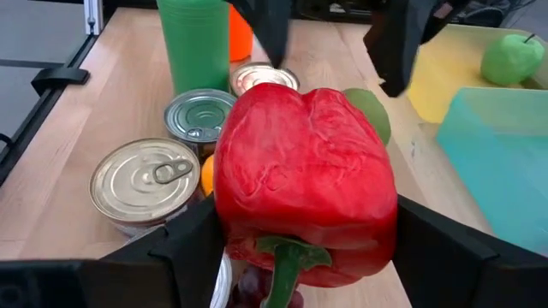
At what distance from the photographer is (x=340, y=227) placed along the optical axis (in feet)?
0.262

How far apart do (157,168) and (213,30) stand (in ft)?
0.513

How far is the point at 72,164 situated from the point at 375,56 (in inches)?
11.68

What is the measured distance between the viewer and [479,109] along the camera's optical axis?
352 mm

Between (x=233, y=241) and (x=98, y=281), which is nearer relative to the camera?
(x=98, y=281)

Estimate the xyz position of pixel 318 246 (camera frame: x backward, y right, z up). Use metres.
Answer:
(-0.088, 0.014, -0.029)

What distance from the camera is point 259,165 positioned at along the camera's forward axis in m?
0.084

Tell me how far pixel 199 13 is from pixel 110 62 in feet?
0.688

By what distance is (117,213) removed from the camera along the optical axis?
21.0 cm

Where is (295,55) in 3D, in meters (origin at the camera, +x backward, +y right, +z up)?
(-0.471, 0.034, 0.170)

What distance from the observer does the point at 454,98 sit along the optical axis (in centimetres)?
33.3

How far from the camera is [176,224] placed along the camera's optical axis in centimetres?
7.5

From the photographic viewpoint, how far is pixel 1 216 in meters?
0.237

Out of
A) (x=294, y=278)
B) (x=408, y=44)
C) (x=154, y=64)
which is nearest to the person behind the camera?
(x=294, y=278)

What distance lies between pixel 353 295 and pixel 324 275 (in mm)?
154

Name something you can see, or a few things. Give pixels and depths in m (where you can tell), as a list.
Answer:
- orange round fruit (208, 174)
- glossy red bell pepper (304, 184): 0.082 m

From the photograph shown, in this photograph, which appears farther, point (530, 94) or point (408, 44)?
point (530, 94)

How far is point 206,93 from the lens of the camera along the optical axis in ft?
1.044
